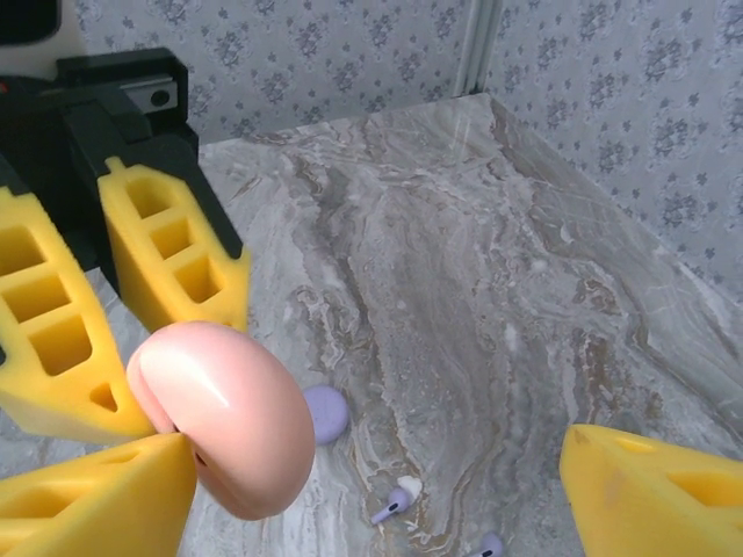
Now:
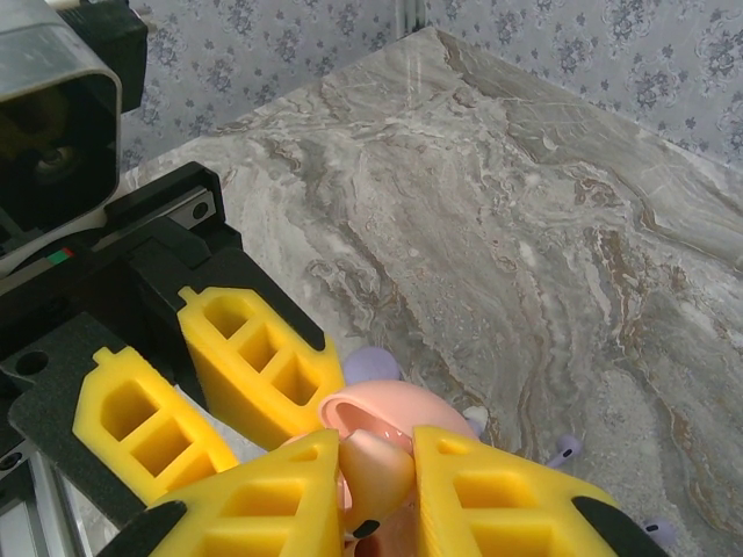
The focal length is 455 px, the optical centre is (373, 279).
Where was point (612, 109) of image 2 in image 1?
[637, 218]
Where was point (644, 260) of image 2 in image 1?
[625, 377]
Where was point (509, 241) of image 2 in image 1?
[496, 320]
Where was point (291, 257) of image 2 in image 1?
[284, 276]
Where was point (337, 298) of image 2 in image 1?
[313, 329]
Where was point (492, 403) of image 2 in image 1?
[429, 478]
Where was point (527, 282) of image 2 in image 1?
[502, 366]
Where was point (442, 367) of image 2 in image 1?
[392, 427]
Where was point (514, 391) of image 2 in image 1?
[455, 473]
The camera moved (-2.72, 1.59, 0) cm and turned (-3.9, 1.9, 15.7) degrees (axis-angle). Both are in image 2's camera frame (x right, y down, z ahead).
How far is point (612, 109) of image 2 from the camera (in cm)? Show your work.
Same point in image 1: (637, 218)
Lens distortion: small
With the camera's turn undone = (637, 218) rotated by (3.9, -1.9, -15.7) degrees = (591, 120)
Disparity in x = 591 - 612 = -21 px
Pixels from centre = 591 - 373 = 218 px
Depth = (focal length * move right - pixels from centre * move ahead) / disparity = (455 * (-2.72) - 218 * 0) / (-21) = (-1237.6 - 0) / (-21) = -1237.6 / (-21) = 58.9 cm
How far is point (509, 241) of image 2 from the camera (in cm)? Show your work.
Same point in image 1: (496, 320)
Lens distortion: small
With the camera's turn undone = (496, 320) rotated by (3.9, -1.9, -15.7) degrees = (482, 257)
Disparity in x = 482 - 509 = -27 px
Pixels from centre = 482 - 373 = 109 px
Depth = (focal length * move right - pixels from centre * move ahead) / disparity = (455 * (-2.72) - 109 * 0) / (-27) = (-1237.6 - 0) / (-27) = -1237.6 / (-27) = 45.8 cm
